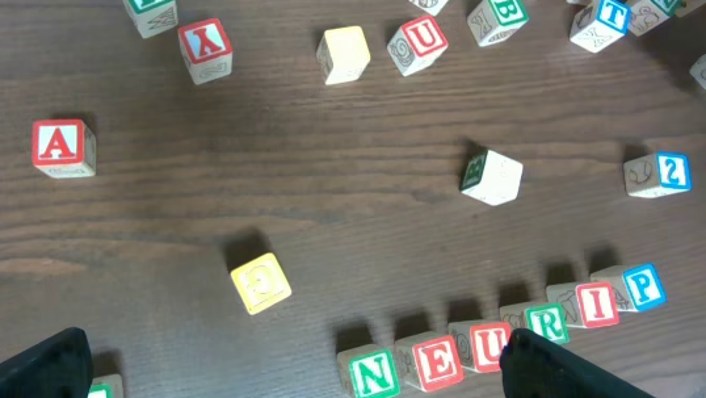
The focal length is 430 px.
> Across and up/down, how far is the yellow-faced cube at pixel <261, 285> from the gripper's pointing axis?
1.9 cm left / 9.3 cm down
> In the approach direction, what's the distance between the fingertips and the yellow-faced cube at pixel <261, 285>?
14.8 cm
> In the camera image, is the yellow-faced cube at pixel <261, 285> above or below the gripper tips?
above
